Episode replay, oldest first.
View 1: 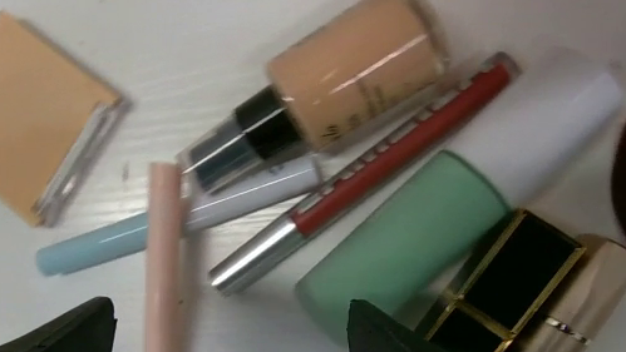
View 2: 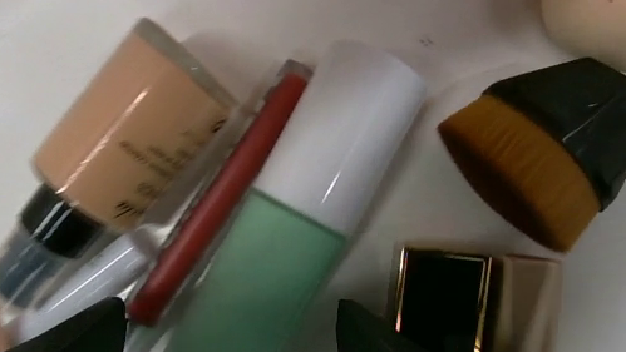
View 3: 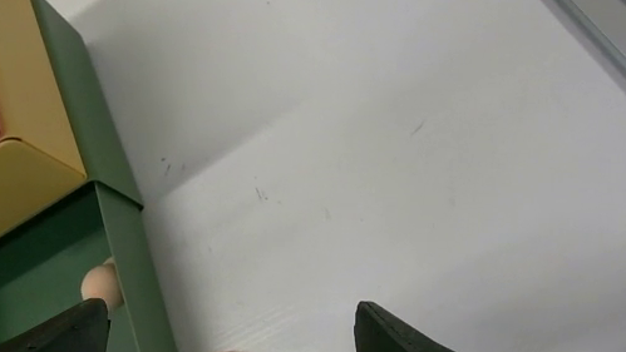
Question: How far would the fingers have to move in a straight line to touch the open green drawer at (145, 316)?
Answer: around 20.2 centimeters

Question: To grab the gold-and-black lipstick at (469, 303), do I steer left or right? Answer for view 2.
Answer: right

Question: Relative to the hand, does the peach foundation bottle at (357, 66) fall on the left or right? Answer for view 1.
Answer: right

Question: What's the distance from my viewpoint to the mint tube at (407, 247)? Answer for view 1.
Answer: around 16.4 centimeters

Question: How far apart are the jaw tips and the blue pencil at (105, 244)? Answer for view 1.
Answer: around 8.6 centimeters

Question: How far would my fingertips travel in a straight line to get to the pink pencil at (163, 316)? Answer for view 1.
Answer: around 5.8 centimeters

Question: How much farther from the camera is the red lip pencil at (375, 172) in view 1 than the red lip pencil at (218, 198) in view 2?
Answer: 2.9 centimeters

